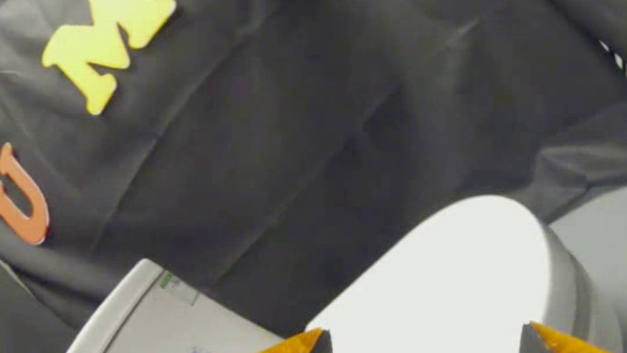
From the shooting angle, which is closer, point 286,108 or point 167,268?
point 286,108

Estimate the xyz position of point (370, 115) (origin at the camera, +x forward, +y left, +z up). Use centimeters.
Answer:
(96.9, -14.5, 18.4)

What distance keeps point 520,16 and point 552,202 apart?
61.1 cm

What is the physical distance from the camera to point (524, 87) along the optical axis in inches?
32.99

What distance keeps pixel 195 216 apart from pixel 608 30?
1.14m

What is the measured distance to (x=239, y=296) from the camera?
1.16 metres

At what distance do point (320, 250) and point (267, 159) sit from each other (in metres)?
0.35

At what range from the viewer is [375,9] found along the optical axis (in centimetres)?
85.3

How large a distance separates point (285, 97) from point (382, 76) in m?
0.26

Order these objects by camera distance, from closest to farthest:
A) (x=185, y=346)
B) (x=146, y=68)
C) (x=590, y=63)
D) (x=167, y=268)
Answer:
(x=185, y=346) → (x=590, y=63) → (x=146, y=68) → (x=167, y=268)

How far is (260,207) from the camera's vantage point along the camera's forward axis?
1059 millimetres

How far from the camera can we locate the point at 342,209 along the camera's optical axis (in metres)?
1.06

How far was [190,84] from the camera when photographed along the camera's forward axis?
92.0cm

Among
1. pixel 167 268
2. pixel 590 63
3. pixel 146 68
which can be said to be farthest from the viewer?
pixel 167 268

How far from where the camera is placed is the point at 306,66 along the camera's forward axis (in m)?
0.92

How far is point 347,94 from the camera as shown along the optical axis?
0.95m

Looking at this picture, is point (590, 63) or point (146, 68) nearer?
point (590, 63)

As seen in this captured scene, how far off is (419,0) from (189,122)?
67.7 centimetres

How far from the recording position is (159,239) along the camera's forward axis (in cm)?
108.0

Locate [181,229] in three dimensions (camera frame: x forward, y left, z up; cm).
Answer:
(107.1, 40.6, -17.3)

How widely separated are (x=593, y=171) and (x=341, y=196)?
71.5 cm

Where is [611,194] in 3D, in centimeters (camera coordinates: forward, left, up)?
(77.9, -78.8, -5.5)

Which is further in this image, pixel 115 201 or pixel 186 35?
pixel 115 201
